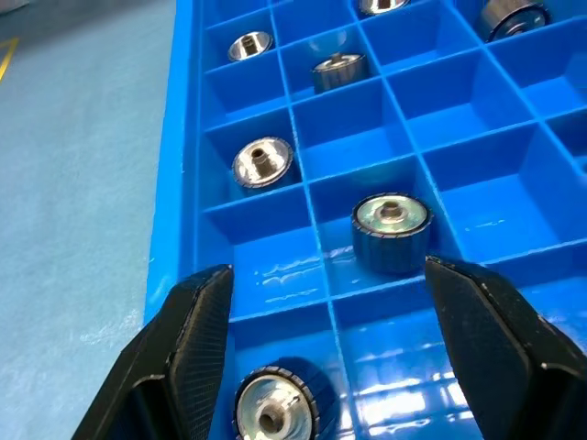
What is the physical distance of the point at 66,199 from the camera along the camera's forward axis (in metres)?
0.264

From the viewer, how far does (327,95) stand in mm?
192

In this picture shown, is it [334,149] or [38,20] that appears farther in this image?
[38,20]

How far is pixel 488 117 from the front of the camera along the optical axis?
19.0cm

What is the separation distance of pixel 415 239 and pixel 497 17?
0.146 m

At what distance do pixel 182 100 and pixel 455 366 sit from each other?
0.574ft

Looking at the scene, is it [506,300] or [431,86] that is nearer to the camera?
[506,300]

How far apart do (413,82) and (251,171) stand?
9.8cm

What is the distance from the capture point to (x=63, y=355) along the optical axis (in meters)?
0.195

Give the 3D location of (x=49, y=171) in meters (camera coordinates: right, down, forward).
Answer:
(-0.196, -0.041, 0.289)

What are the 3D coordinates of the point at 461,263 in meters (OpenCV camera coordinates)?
(0.043, 0.011, 0.092)

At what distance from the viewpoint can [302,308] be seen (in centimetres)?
13.5

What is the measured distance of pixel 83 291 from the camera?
214mm

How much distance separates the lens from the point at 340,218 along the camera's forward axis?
0.186 metres

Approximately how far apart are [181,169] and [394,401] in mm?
131

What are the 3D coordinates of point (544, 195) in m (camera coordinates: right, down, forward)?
(0.110, -0.012, 0.158)

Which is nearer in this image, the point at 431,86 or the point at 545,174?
the point at 545,174

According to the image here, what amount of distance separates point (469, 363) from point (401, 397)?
0.068 m

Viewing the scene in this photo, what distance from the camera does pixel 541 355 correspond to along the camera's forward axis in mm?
61

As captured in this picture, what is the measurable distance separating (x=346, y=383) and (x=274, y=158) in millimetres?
117

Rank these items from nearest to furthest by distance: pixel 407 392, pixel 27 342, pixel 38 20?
pixel 407 392
pixel 27 342
pixel 38 20

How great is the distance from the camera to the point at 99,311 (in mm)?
204

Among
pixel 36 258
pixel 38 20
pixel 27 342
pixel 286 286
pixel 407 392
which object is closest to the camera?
pixel 407 392
